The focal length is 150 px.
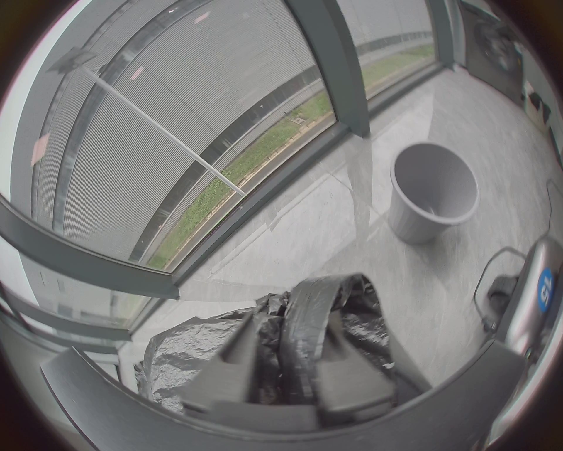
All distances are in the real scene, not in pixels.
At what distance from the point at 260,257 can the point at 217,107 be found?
0.62 meters

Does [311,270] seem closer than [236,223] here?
Yes

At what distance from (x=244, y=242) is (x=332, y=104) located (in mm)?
820

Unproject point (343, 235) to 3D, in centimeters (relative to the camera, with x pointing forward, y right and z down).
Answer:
(53.3, 22.6, 3.1)

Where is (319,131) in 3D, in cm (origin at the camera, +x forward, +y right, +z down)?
(68.8, 19.2, -48.5)

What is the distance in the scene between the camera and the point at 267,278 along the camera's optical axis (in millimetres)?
613

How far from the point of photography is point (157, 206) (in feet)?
1.83

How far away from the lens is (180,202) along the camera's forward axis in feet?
1.99

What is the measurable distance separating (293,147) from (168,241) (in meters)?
0.82

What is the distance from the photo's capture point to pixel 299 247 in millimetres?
596

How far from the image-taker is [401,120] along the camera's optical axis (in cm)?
55.6

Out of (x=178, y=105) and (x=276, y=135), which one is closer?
(x=178, y=105)

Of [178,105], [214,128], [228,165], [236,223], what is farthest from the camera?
[236,223]

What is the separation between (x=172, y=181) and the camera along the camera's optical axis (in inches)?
20.79

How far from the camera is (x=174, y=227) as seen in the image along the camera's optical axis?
2.217 feet

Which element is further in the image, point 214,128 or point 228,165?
point 228,165

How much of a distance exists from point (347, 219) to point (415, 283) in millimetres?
324

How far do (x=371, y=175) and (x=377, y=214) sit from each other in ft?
0.59

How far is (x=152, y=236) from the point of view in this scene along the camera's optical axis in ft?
2.09

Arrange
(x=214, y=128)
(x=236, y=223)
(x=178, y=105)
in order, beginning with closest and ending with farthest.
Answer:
(x=178, y=105) → (x=214, y=128) → (x=236, y=223)

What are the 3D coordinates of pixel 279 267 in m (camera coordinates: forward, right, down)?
(0.609, -0.011, 0.164)

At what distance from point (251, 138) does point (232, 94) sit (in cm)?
19.4

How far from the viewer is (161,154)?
43.6 cm
